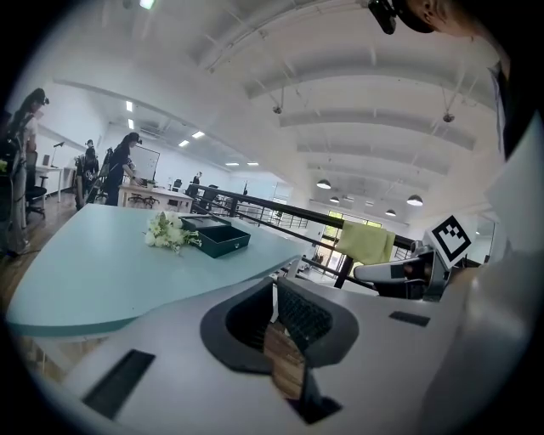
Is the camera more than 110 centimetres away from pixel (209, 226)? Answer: no
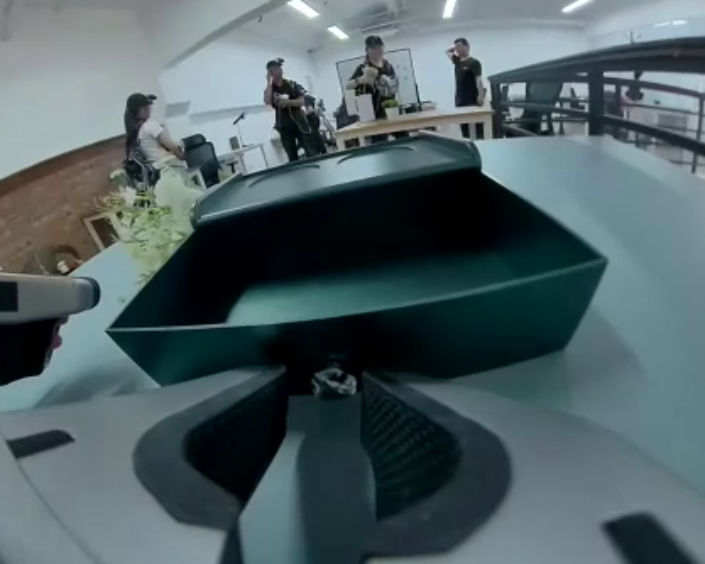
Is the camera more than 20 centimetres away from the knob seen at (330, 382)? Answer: no
